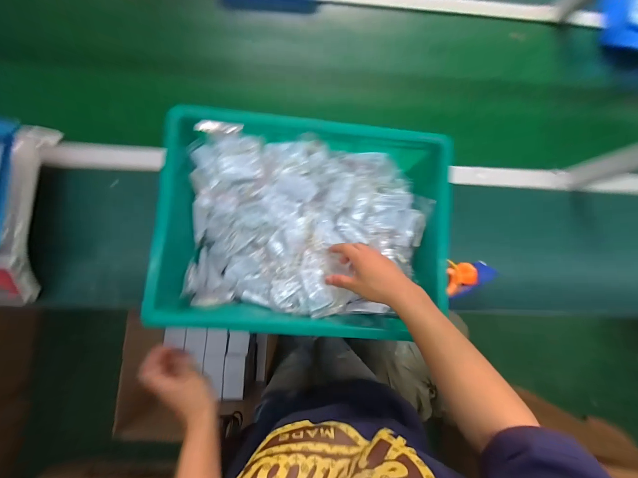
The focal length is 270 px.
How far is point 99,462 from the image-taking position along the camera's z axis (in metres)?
1.292

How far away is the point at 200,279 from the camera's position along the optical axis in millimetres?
533

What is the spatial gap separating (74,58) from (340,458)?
114.1 cm

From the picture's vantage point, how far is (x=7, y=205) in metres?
0.494

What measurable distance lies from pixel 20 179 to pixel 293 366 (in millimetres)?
784

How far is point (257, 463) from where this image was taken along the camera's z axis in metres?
0.293

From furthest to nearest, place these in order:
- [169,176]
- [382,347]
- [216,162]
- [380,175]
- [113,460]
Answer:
[113,460]
[382,347]
[380,175]
[216,162]
[169,176]

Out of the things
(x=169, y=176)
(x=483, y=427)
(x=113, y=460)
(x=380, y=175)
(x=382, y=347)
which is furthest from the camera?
(x=113, y=460)

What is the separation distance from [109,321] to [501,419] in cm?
173.8

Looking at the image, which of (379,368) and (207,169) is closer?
(207,169)

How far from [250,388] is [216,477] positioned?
0.732 m

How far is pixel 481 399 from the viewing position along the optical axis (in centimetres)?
30.7

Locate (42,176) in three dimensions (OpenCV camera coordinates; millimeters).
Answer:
(-531, -119, 516)

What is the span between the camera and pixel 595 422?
1269 mm

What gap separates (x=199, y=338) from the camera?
96.3 cm

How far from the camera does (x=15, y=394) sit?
1248 mm

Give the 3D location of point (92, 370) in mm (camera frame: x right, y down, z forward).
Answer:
(-1182, 686, 1405)

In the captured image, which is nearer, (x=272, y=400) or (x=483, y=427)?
(x=483, y=427)

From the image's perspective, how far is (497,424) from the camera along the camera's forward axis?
0.295m

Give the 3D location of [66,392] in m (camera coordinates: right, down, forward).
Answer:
(-1.238, 0.755, 1.322)

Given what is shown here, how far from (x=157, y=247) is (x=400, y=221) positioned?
42.9 centimetres

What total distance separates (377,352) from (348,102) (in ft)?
2.994

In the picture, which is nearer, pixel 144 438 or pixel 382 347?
pixel 144 438
